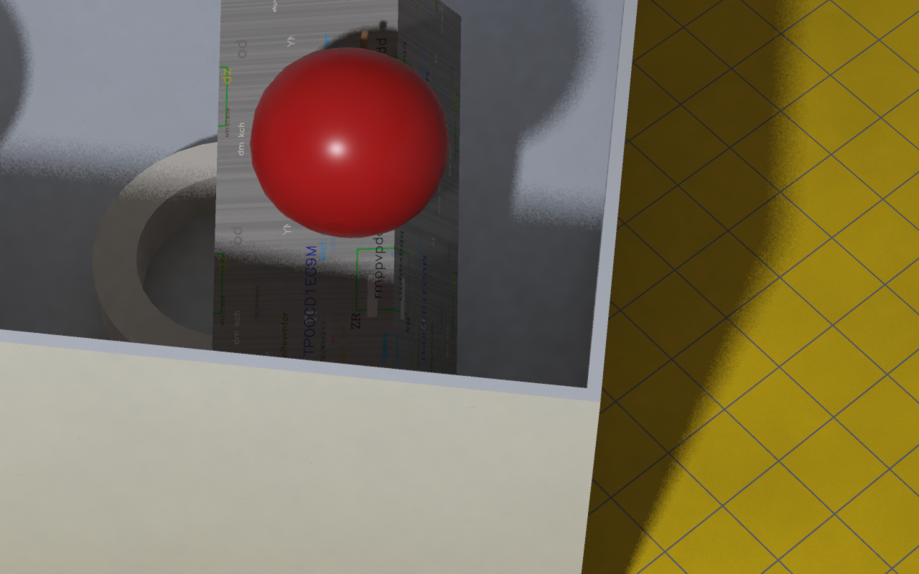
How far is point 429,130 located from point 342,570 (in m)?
0.145

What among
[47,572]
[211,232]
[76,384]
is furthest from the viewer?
[211,232]

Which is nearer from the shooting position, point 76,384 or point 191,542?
point 76,384

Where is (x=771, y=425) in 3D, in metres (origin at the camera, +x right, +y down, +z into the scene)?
(0.120, 0.053, 0.890)

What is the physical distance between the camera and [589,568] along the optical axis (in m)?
0.856

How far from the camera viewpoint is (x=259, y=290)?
0.791 metres

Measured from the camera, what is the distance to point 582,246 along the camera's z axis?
3.055ft

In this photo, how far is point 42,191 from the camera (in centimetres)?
94.5

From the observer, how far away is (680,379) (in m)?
0.901

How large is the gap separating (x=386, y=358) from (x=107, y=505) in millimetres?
107

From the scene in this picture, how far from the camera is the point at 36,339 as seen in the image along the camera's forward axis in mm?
651

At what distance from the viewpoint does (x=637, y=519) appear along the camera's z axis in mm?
867

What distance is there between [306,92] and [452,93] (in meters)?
0.125

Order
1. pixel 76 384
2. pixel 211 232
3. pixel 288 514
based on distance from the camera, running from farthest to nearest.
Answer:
1. pixel 211 232
2. pixel 288 514
3. pixel 76 384

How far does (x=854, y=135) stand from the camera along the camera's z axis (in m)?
0.966

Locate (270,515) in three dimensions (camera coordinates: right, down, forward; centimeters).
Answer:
(-5.9, 7.1, 72.2)

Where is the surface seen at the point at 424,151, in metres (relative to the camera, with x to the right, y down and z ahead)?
(-0.011, -0.043, 0.732)

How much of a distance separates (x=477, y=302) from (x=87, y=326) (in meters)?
0.154

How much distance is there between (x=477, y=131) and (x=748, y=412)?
169mm

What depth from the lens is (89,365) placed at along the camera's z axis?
2.152 feet

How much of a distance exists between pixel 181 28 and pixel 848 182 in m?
0.291

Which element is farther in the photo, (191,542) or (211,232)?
(211,232)

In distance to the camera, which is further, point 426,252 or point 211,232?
point 211,232
